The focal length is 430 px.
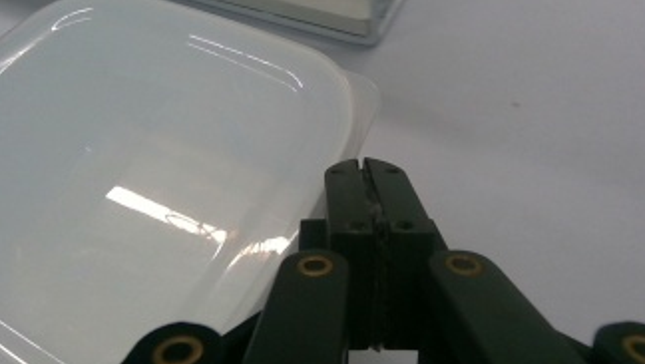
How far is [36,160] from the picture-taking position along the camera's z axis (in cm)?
19.2

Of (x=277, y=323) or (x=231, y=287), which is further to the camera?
(x=231, y=287)

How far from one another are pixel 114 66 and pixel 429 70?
15.2 cm

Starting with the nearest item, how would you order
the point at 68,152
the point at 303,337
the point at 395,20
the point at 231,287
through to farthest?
the point at 303,337 < the point at 231,287 < the point at 68,152 < the point at 395,20

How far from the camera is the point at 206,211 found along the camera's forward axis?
17.7 centimetres

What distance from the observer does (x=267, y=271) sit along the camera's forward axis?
16.2cm

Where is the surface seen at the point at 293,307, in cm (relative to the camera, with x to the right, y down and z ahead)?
(-0.4, 1.8, 6.2)

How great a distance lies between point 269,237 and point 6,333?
0.097m

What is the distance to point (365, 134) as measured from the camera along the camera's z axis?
189 millimetres

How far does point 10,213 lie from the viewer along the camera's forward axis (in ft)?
0.593

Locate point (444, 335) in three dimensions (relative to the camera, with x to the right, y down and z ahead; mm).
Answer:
(18, 23, 66)

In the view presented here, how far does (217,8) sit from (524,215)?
18.6 cm

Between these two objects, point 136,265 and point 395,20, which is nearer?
point 136,265

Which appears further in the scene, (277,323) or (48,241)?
(48,241)

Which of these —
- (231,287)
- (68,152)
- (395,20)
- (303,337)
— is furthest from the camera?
(395,20)

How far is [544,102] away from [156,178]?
0.567ft

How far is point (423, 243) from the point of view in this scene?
0.078 meters

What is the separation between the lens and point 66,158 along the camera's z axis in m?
0.192

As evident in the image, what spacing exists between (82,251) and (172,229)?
1.41 inches

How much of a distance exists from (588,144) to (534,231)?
0.049 metres

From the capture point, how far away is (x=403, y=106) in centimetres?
19.6

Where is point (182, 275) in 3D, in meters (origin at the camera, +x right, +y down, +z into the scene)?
(-0.053, 0.035, 0.165)

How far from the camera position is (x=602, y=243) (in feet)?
0.520
